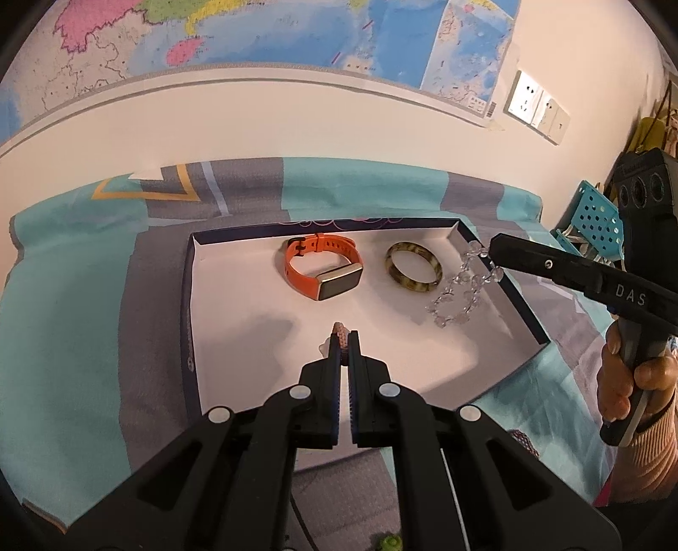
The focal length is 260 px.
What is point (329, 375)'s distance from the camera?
0.09 metres

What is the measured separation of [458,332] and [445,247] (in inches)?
4.77

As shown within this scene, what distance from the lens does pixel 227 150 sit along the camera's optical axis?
25.0 centimetres

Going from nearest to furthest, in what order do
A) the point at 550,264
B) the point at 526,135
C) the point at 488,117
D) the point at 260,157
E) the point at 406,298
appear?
the point at 550,264, the point at 406,298, the point at 260,157, the point at 488,117, the point at 526,135

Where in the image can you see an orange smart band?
(322, 271)

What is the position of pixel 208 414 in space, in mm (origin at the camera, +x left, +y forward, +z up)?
(41, 64, -43)

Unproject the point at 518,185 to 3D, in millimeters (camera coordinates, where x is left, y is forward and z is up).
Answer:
(-392, 458, 195)

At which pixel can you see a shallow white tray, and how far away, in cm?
(237, 296), 19.3 cm

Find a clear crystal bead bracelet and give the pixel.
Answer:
(459, 292)

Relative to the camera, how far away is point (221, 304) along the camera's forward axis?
0.18m

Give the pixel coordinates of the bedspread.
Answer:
(76, 305)

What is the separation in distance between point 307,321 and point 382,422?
0.431 feet

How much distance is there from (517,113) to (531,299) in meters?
0.32

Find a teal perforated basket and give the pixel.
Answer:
(593, 212)

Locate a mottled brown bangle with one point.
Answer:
(413, 266)

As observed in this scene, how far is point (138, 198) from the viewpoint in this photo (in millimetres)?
222

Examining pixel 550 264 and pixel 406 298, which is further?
pixel 406 298

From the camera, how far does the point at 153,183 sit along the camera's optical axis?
22.0cm

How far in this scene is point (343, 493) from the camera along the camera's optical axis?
116 mm

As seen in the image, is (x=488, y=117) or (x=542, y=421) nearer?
(x=542, y=421)

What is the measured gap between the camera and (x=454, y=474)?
0.175ft

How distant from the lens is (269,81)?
209 millimetres

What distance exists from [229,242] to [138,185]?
14.9 centimetres
